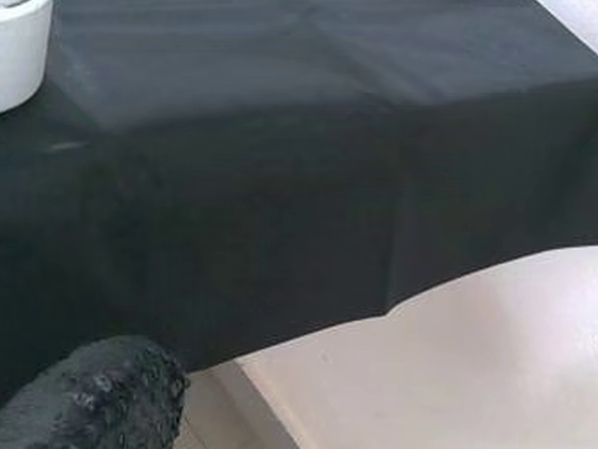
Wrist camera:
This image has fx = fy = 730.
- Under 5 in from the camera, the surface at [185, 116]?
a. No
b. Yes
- a. No
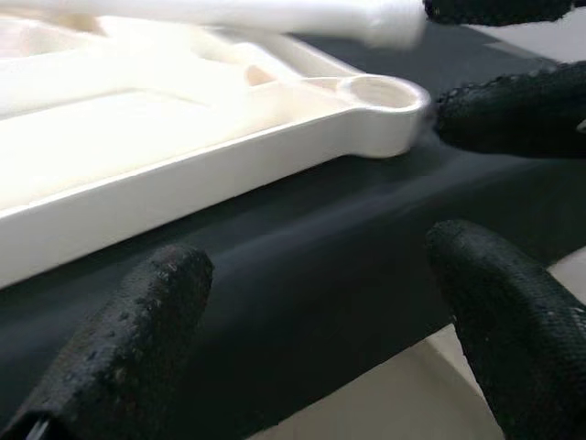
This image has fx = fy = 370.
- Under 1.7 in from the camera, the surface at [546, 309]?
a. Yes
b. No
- b. No
